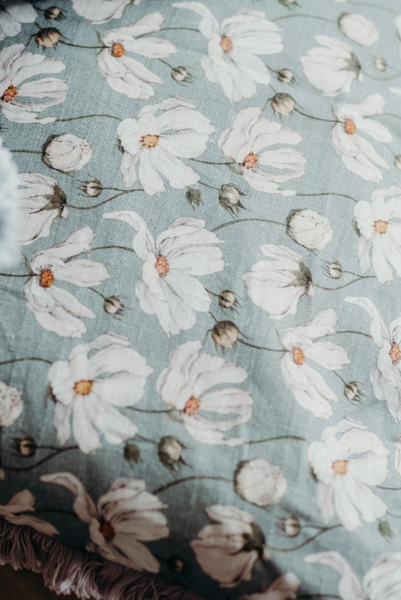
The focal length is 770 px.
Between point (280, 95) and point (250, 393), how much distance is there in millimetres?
232

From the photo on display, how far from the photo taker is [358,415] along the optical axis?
53cm

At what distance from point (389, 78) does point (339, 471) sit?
32 cm

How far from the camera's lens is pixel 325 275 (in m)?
0.54

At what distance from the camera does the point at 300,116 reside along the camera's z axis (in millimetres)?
581

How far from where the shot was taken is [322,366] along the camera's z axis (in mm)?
522

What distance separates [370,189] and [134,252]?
0.62 feet

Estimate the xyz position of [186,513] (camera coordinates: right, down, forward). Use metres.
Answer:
(-0.01, 0.13, 0.48)

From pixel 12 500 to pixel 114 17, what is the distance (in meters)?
0.36

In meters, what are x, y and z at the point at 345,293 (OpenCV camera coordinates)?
(0.10, -0.01, 0.55)

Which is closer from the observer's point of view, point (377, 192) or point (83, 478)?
point (83, 478)

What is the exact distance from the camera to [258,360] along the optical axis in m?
0.51

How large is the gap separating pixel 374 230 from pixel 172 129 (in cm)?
17

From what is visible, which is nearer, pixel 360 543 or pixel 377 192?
pixel 360 543

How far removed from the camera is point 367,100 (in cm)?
61

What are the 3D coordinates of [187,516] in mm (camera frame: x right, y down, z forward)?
(-8, 133, 485)

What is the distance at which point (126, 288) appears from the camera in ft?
1.67

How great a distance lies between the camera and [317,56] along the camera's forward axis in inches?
23.8

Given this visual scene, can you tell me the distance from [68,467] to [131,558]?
0.25 feet

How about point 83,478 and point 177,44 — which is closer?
point 83,478

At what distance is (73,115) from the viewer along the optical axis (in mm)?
547
